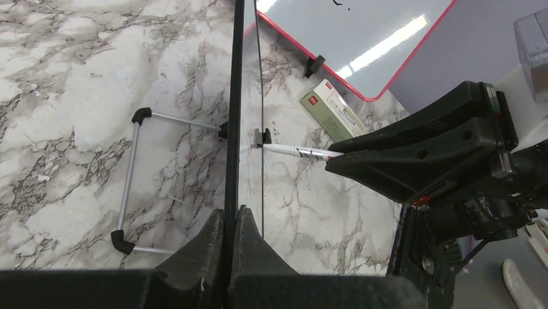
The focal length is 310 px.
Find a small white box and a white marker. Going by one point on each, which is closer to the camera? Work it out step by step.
Small white box: pixel (331, 111), depth ~ 48.6 cm
White marker: pixel (295, 151), depth ~ 28.7 cm
Depths: 28.7 < 48.6
Closer: white marker
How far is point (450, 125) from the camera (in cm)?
23.9
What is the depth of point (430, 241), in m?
0.531
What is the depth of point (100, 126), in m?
0.311
